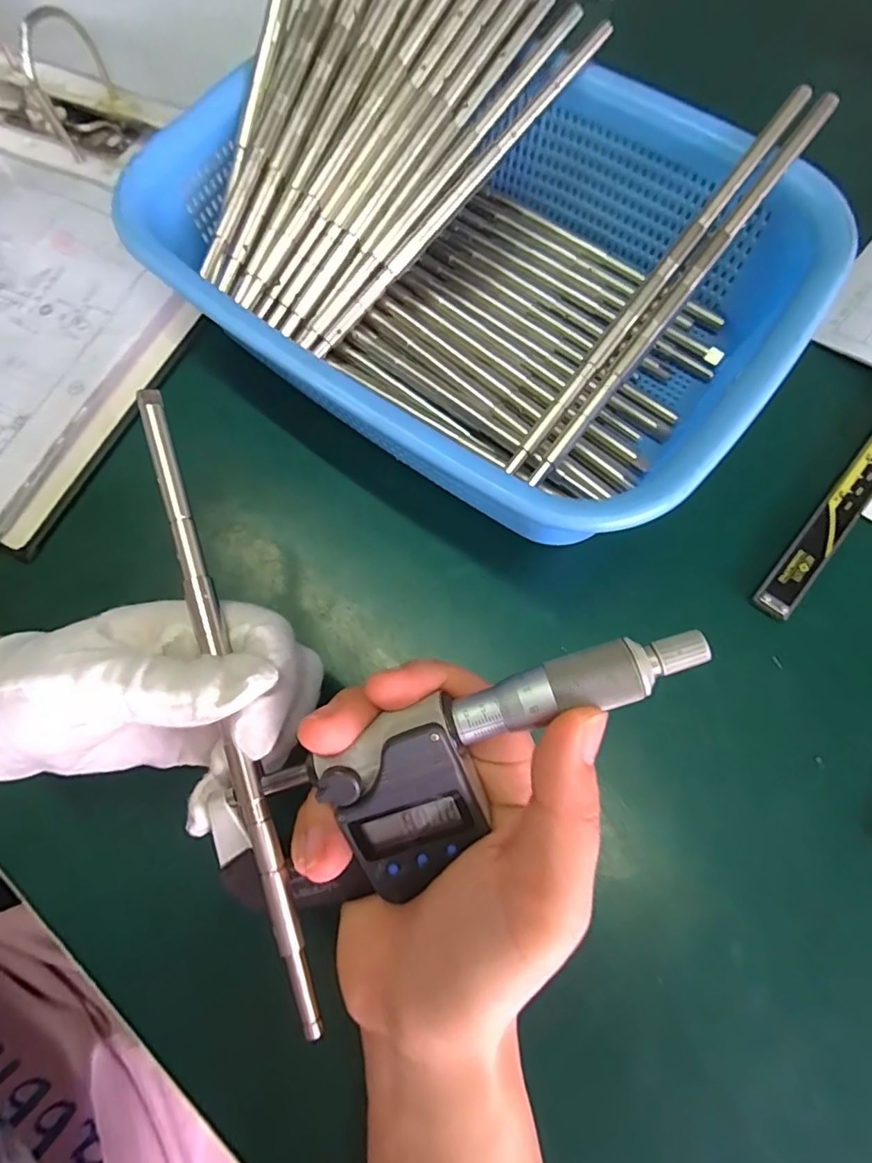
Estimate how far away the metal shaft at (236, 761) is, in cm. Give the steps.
Edge pixels: (149, 390), (314, 1041)
Physical size ~ 22.0 cm
Size in pixels = sqrt((314 - 149)**2 + (1041 - 390)**2) = 672 px
Focal length ~ 550 px
Distance = focal length * physical size / size in pixels = 550 * 22.0 / 672 = 18.0 cm
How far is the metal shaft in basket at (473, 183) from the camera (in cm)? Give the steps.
Edge pixels: (608, 21), (318, 357)
Physical size ~ 21.4 cm
Size in pixels = sqrt((608 - 318)**2 + (357 - 21)**2) = 444 px
Distance = focal length * physical size / size in pixels = 550 * 21.4 / 444 = 26.5 cm
